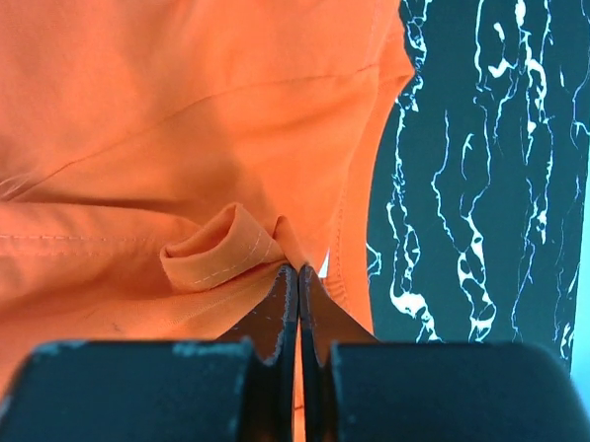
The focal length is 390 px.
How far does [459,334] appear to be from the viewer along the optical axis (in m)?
0.269

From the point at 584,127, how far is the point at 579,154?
0.76 inches

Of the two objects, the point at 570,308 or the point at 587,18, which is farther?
the point at 570,308

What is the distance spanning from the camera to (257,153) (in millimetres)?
165

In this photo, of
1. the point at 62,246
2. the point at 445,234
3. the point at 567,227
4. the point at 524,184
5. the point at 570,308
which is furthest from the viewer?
the point at 570,308

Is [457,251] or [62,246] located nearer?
[62,246]

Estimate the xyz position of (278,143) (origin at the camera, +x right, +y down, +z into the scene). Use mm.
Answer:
(-7, -33, 167)

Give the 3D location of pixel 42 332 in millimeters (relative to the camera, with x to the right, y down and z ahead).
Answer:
(-93, 41, 142)

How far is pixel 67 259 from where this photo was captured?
0.454ft

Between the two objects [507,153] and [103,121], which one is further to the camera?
[507,153]

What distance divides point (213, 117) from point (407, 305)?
0.163 metres

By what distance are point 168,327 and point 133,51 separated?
10.4 cm

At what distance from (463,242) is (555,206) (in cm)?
9.5

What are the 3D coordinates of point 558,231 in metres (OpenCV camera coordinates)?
(0.204, 0.008, 0.292)

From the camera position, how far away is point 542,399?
0.030 meters

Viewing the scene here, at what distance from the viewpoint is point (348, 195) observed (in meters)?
0.197

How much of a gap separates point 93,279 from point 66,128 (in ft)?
0.182

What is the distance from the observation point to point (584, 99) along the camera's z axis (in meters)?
0.269

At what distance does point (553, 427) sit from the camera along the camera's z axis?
0.095 ft

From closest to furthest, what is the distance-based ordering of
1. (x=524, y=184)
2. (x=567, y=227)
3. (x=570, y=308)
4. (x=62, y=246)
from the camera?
(x=62, y=246) → (x=524, y=184) → (x=567, y=227) → (x=570, y=308)

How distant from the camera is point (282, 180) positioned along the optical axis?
0.172 meters

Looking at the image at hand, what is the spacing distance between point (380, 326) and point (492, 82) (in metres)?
0.162

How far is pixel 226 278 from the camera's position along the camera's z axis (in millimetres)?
156
